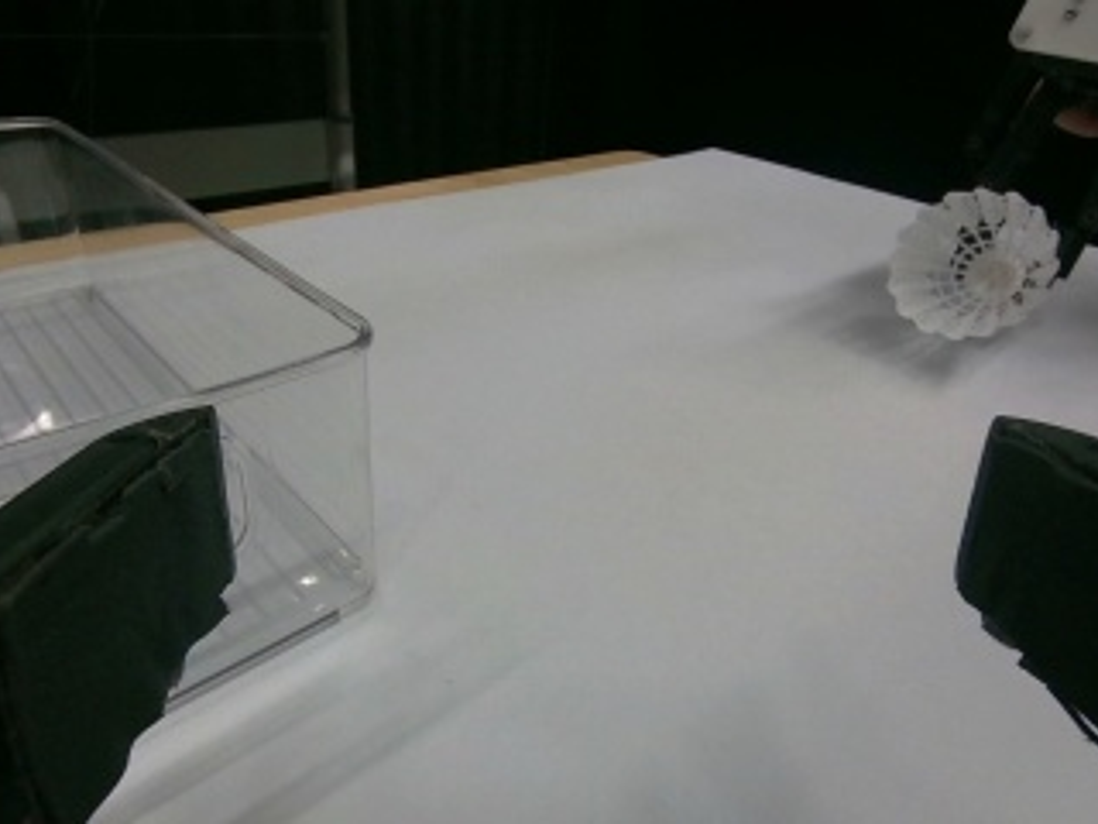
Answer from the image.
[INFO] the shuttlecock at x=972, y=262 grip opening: 0.072 m
